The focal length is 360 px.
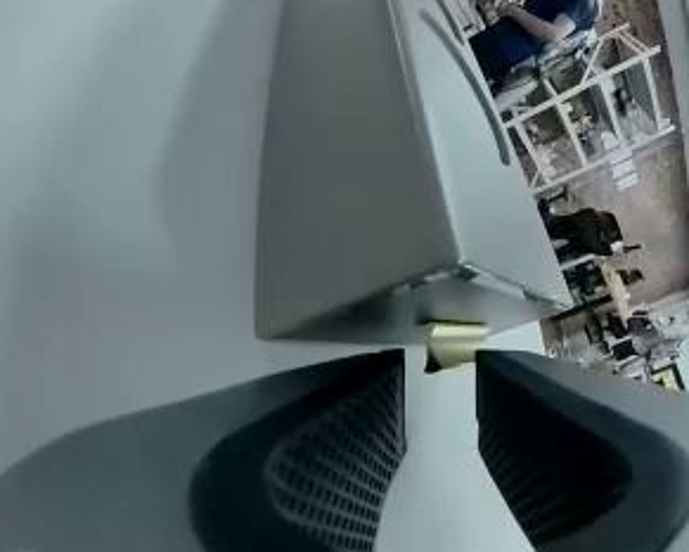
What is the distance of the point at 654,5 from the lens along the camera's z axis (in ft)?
5.44

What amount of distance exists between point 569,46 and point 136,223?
1.73 meters

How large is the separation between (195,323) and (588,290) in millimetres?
4787

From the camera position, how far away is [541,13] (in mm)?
1116

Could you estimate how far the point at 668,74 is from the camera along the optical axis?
82.70 inches

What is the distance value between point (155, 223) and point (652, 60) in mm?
3878

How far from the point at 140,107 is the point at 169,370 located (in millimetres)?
83

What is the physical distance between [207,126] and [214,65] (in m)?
0.03

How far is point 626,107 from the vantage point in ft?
7.43

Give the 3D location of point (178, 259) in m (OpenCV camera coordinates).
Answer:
(-0.049, -0.004, 0.109)

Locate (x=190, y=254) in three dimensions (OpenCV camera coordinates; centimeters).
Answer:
(-4.7, -0.5, 11.1)

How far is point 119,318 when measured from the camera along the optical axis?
9.4 cm

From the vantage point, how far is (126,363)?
91 mm

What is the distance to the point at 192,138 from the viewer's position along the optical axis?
0.12 m

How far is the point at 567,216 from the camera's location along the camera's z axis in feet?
8.26

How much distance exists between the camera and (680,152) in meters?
2.75

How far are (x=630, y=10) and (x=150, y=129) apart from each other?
354.1 cm

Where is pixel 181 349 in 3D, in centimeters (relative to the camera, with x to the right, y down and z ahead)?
(-4.5, 2.1, 10.2)
